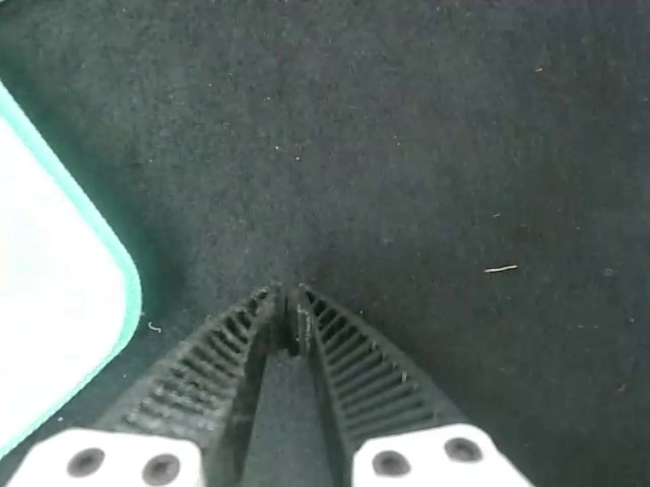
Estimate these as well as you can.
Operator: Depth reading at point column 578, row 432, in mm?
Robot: approx. 139mm
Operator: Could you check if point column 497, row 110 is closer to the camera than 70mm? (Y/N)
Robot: N
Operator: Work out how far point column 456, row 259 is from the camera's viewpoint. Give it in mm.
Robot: approx. 141mm
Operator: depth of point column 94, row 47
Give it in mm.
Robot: approx. 149mm
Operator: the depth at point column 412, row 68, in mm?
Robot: approx. 145mm
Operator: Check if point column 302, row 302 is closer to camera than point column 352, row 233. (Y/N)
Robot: Y
